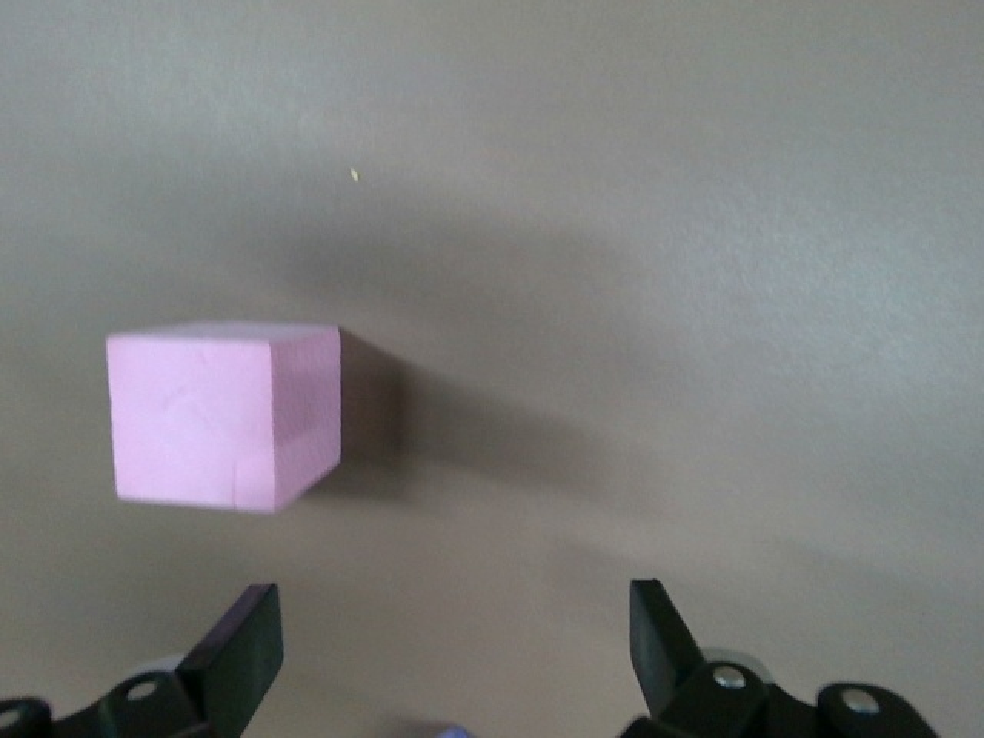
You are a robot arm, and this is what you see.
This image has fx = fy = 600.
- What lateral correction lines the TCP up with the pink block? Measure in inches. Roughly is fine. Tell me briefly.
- Should be 3 inches left.
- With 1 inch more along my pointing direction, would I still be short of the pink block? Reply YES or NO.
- YES
